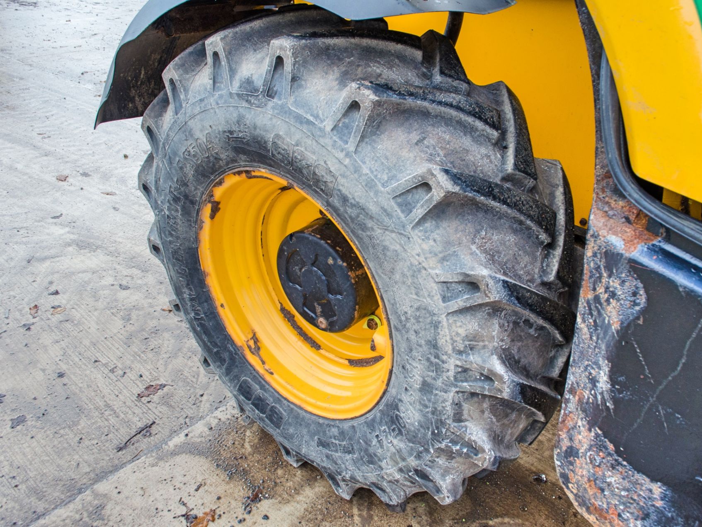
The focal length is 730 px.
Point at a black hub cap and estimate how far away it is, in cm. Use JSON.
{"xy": [325, 277], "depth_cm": 171.2}
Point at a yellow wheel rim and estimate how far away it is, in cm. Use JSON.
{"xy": [268, 309], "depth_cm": 202.7}
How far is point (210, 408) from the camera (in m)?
2.161
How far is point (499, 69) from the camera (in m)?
1.799
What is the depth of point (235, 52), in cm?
150.2
